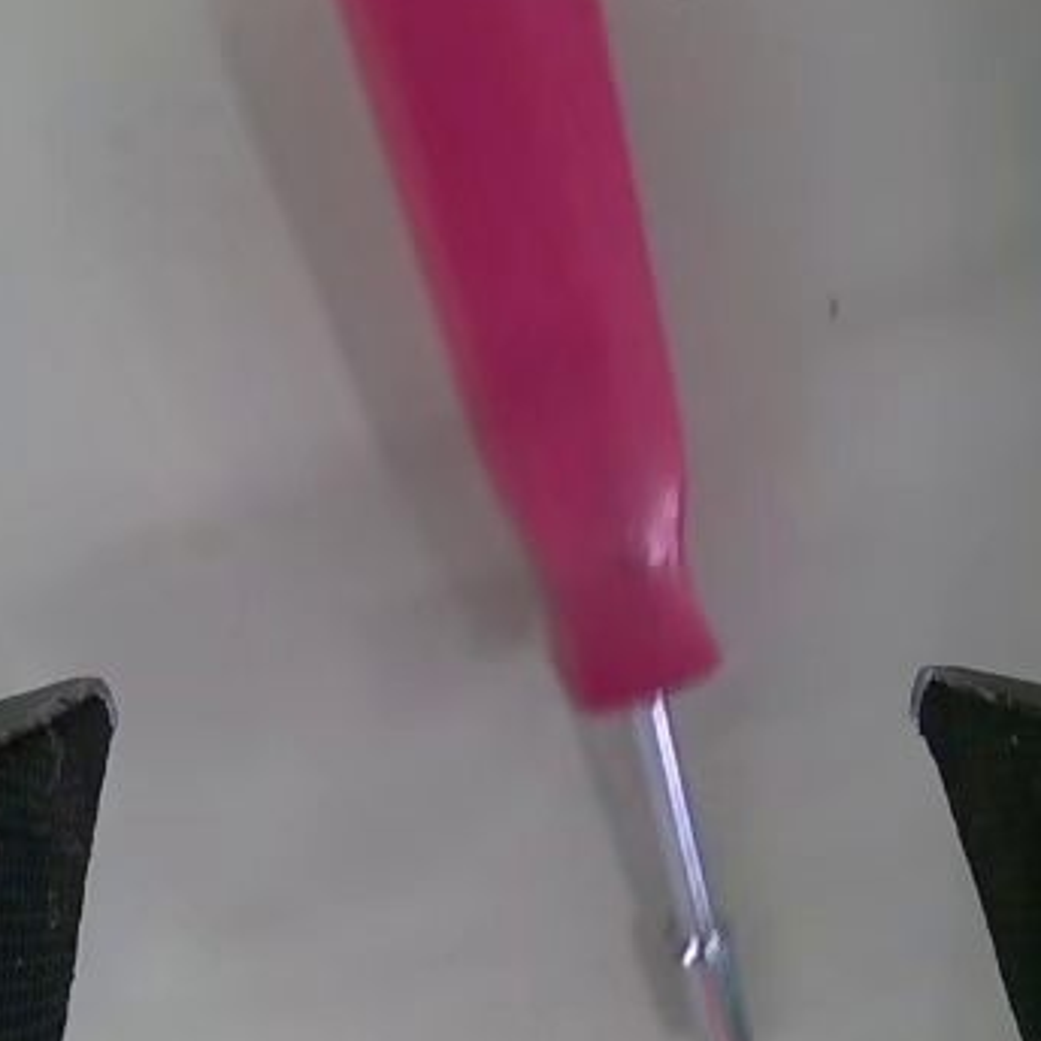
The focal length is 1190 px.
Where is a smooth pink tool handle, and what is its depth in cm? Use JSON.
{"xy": [470, 1], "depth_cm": 9.3}
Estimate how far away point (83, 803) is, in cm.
9.6
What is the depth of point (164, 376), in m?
0.120
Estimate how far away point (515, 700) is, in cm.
14.5
